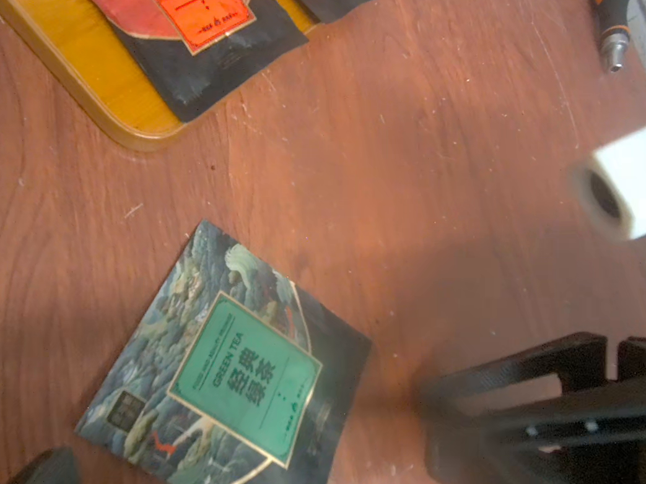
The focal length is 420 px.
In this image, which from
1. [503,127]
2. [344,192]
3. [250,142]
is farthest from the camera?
[503,127]

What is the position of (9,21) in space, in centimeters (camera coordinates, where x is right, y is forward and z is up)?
(-11.0, 13.1, 7.3)

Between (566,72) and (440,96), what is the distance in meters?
0.204

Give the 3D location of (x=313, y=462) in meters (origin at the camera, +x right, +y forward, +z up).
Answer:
(-0.005, 0.161, -0.078)

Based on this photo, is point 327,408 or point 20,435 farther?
point 327,408

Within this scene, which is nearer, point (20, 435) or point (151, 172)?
point (20, 435)

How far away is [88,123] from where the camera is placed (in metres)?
0.142

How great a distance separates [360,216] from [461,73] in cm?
15.5

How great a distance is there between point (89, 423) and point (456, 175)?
229mm

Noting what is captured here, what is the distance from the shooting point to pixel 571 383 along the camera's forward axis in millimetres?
198

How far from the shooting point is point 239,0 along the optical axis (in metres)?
0.174

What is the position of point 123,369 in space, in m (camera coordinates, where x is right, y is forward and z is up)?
(-0.065, 0.130, -0.039)

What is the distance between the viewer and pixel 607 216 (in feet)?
0.524

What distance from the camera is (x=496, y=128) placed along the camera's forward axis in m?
0.309

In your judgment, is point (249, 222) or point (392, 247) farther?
point (392, 247)

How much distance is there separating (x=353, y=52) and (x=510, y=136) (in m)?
0.145

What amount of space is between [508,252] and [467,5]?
0.611 feet

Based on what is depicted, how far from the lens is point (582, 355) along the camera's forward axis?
195 millimetres

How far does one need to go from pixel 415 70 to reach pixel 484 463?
0.231 m

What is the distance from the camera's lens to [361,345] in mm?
190

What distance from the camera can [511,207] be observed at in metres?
0.294

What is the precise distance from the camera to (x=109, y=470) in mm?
123

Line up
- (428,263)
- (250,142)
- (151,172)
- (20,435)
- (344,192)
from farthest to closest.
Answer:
(428,263) → (344,192) → (250,142) → (151,172) → (20,435)
